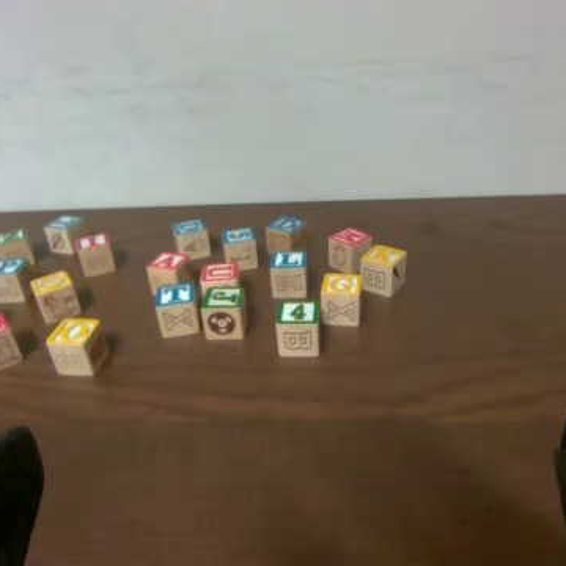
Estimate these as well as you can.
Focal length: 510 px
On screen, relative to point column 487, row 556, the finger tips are higher.
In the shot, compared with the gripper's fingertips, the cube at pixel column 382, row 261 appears higher.
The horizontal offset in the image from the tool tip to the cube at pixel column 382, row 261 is 7.6cm to the right.
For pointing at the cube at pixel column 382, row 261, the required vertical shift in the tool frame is down.
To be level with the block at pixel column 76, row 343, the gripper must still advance 23.3cm.
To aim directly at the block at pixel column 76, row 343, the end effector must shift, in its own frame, down.
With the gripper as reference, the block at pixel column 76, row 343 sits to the left.
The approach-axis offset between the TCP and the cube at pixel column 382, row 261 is 32.3cm.
